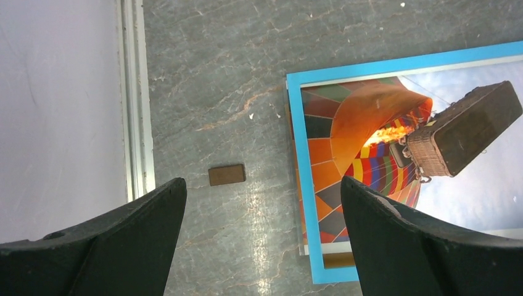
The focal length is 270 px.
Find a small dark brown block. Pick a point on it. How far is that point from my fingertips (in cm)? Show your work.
Where the fingertips would meet: pixel (262, 182), depth ~ 14.9 cm
Small dark brown block: pixel (224, 175), depth ~ 45.7 cm
Ahead = object depth - fingertip depth = 45.7 - 14.9 = 30.8 cm
Right of the fingertips ~ -6.9 cm
Down from the fingertips ~ 2.7 cm
Straight-line distance = sqrt(ahead**2 + right**2 + down**2) = sqrt(30.8**2 + (-6.9)**2 + 2.7**2) = 31.7 cm
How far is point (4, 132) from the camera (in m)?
0.301
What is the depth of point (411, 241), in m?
0.076
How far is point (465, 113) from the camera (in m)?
0.434
